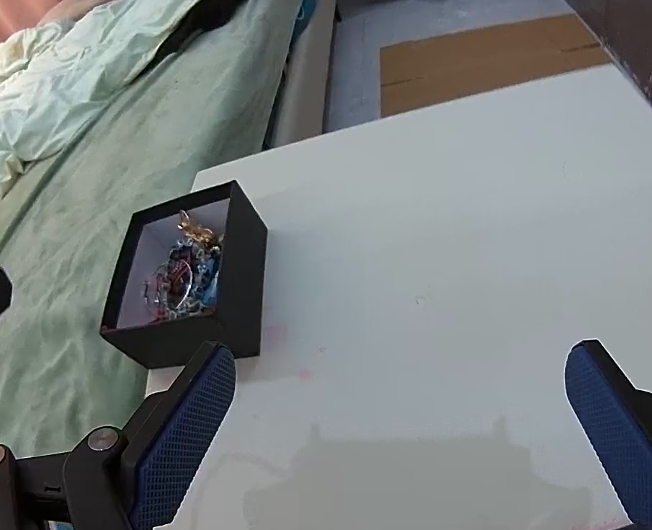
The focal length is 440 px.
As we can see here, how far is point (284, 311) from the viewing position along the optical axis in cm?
31.1

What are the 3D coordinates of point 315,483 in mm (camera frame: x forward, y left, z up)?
(235, 10, -125)

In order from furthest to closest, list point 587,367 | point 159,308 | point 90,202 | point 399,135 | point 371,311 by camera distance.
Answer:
point 90,202 > point 399,135 > point 159,308 > point 371,311 > point 587,367

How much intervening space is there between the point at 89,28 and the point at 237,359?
122.5cm

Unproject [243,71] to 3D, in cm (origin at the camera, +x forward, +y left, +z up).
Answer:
(62.2, 13.4, 28.7)

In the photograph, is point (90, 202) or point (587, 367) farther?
point (90, 202)

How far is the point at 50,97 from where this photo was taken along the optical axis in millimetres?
702

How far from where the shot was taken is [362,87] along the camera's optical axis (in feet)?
4.018

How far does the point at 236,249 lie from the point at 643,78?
3.434 ft

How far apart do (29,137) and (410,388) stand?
32.94 inches

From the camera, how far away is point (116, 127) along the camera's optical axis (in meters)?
0.630

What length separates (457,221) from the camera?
30.0 centimetres

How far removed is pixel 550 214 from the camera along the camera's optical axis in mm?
272

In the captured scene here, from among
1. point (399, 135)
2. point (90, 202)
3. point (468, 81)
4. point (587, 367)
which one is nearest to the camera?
point (587, 367)

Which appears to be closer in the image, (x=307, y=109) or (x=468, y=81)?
(x=307, y=109)

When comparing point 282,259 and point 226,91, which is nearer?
point 282,259

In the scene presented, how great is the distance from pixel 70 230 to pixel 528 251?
0.512m

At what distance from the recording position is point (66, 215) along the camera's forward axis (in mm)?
526

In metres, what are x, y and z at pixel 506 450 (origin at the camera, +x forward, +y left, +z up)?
(0.206, -0.091, -0.100)

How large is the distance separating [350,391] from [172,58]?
70.5cm

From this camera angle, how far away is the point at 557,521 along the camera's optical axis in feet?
0.568

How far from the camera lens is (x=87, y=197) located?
53.1cm

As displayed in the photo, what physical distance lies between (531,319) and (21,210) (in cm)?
73.5
